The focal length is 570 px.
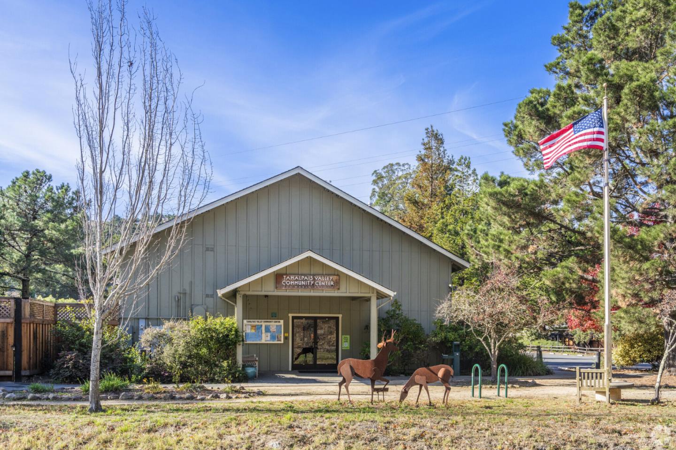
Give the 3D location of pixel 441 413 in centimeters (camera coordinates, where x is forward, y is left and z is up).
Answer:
(1125, -203, -370)

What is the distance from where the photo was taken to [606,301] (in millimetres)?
13883

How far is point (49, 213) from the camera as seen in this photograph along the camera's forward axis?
30.2 metres

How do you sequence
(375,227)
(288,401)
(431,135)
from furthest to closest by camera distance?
1. (431,135)
2. (375,227)
3. (288,401)

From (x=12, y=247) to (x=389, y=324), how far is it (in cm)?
2086

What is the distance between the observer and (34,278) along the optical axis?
3078 cm

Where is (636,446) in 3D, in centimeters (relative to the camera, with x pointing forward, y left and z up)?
(927, -483, -359)

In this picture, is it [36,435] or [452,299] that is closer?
[36,435]

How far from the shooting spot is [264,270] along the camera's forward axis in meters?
18.6

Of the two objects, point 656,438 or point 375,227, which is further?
point 375,227

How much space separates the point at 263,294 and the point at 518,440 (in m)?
10.7

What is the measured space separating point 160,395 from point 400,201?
52427 mm

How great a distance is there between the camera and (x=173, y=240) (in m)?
12.6

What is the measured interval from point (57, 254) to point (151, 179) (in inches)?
862

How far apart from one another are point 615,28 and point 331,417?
17127mm

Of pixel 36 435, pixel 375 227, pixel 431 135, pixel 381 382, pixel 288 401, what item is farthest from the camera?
pixel 431 135

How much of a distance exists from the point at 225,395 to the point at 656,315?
13.0m

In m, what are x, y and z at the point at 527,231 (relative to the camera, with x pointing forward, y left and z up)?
(21.62, -7.15, -0.23)

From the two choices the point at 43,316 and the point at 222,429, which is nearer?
the point at 222,429

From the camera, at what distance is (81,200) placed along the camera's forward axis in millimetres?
11547

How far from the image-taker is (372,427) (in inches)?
393

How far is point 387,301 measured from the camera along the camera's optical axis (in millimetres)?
20203

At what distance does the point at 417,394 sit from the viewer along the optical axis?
14547 millimetres
